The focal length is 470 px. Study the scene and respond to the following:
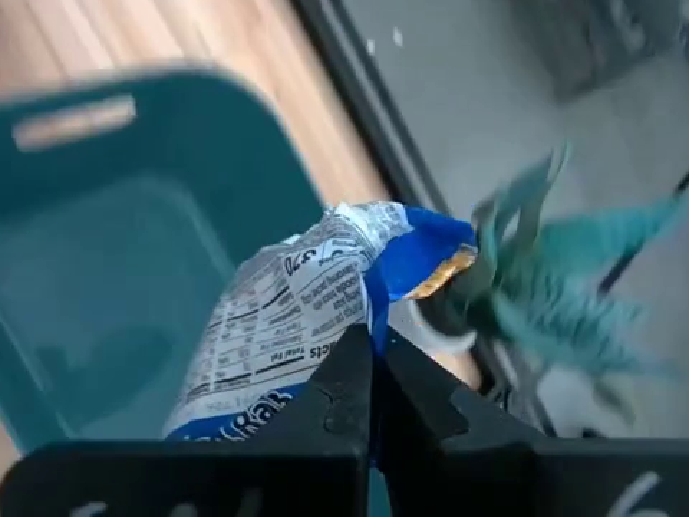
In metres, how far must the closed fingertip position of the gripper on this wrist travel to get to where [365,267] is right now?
0.019

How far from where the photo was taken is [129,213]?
1.029ft

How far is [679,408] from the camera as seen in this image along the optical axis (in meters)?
2.524

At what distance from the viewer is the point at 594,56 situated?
8.277ft

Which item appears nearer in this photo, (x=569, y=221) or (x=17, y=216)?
(x=17, y=216)

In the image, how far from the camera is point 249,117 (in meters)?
0.273

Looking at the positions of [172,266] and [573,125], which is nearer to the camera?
[172,266]

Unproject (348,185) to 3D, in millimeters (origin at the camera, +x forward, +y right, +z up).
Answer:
(454, 3, 71)

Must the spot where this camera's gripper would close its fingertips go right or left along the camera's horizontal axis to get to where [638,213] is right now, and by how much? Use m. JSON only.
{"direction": "right", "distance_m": 0.204}

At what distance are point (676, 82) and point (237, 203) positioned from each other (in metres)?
4.059

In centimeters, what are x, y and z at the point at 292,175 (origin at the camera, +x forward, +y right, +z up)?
(28.8, -3.3, 5.1)

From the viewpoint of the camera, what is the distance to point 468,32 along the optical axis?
2056 millimetres

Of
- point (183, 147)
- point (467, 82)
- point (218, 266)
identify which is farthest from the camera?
point (467, 82)

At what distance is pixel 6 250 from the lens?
268 millimetres

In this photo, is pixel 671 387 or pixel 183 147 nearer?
pixel 183 147

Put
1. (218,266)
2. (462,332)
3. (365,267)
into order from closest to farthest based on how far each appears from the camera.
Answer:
1. (365,267)
2. (218,266)
3. (462,332)

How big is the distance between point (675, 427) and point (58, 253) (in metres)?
3.024

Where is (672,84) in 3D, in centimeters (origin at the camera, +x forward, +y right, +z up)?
(330.0, 229.8, 122.3)

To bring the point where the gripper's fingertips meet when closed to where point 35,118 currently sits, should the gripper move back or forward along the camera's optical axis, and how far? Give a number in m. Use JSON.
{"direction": "forward", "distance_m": 0.095}

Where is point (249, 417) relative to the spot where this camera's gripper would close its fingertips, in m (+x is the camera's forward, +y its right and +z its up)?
(0.002, -0.030, -0.019)

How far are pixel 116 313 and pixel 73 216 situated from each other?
0.069 meters

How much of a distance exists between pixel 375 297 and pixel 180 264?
247 millimetres

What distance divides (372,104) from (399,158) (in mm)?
61

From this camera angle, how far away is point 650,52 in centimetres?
221.2

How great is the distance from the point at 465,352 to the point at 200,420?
38.0 cm

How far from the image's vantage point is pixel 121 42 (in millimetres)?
351

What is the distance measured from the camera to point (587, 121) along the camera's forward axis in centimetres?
252.4
